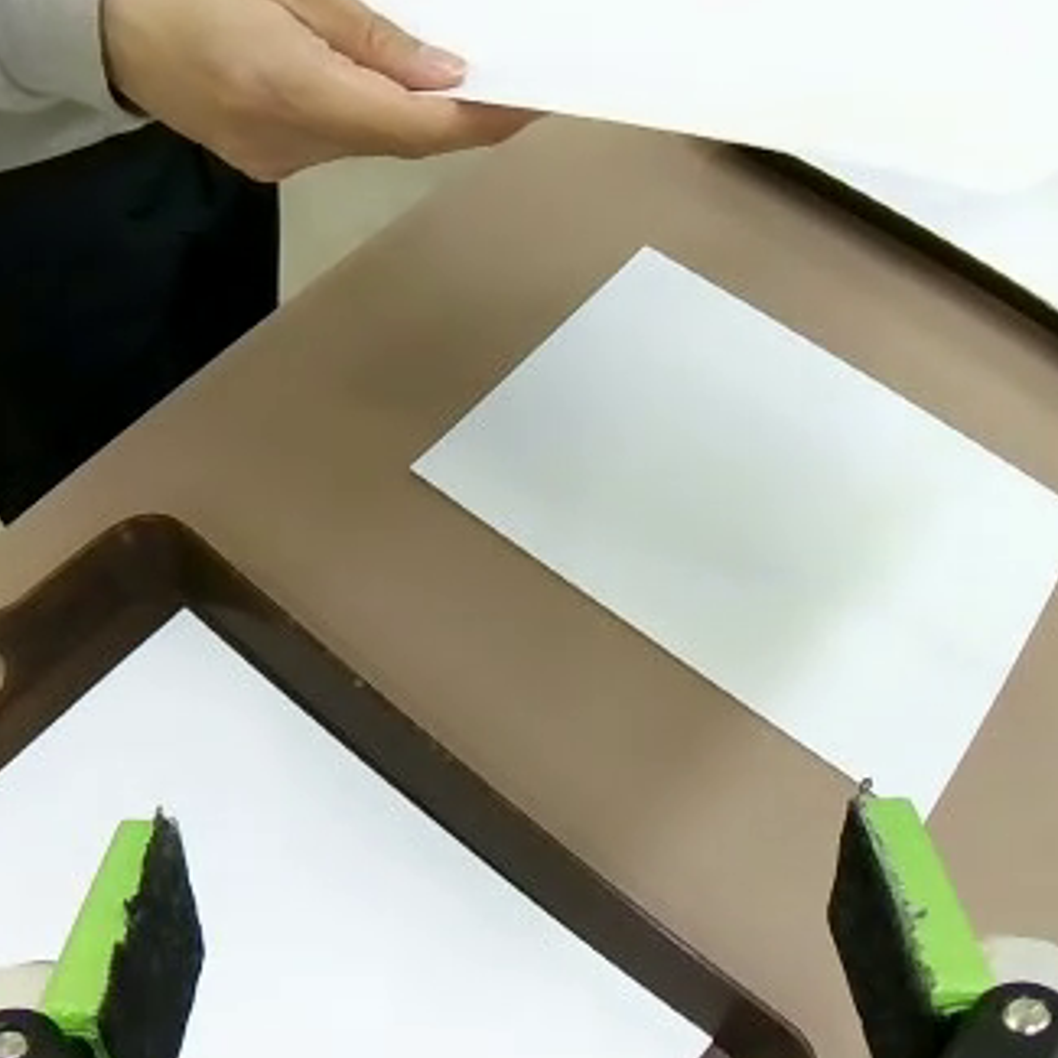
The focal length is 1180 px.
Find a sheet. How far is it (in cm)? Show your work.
Pixel: (818, 545)
Endpoints: (522, 365), (1008, 668)
Apparent size = √((1008 − 522)² + (668 − 365)²) = 573 px
Real size ≈ 29.5 cm
Distance = focal length × real size / apparent size = 1180 × 29.5 / 573 = 60.8 cm
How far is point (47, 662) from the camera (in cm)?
50.7
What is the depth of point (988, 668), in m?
0.528
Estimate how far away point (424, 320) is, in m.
0.639
